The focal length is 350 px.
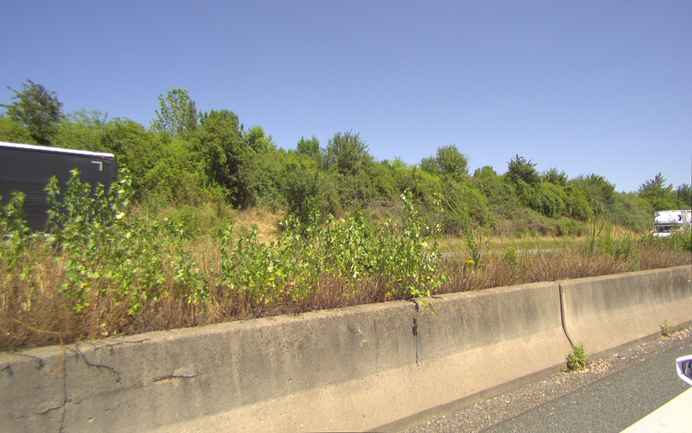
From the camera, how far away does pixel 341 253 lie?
3215 millimetres

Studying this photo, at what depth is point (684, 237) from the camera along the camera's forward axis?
26.9 feet

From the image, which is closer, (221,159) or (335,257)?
(335,257)

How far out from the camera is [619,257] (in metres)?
5.82

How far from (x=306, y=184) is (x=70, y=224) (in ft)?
78.9

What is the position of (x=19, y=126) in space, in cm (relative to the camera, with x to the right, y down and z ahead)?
(-1840, -499, 1983)

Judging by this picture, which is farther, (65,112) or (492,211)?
(492,211)

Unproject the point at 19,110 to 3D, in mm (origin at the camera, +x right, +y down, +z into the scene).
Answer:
(-18947, -5996, 20420)

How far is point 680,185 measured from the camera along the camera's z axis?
76.7m

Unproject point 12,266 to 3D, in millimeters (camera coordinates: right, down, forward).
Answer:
(-2083, 279, 2196)

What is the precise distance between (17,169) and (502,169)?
4869 cm

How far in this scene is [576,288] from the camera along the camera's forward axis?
4067mm

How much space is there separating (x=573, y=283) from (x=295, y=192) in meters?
22.3

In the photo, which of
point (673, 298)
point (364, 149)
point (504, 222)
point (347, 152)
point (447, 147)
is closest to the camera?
point (673, 298)

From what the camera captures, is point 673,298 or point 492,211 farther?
point 492,211

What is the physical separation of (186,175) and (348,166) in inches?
587

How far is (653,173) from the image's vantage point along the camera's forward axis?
72.6 m

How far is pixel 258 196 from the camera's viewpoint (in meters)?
28.3

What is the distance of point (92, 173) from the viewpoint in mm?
11321

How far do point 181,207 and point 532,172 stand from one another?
138 feet

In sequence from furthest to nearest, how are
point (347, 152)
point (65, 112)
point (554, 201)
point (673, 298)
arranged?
point (554, 201), point (347, 152), point (65, 112), point (673, 298)

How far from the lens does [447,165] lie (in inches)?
1686

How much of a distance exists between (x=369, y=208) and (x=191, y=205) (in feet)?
48.3
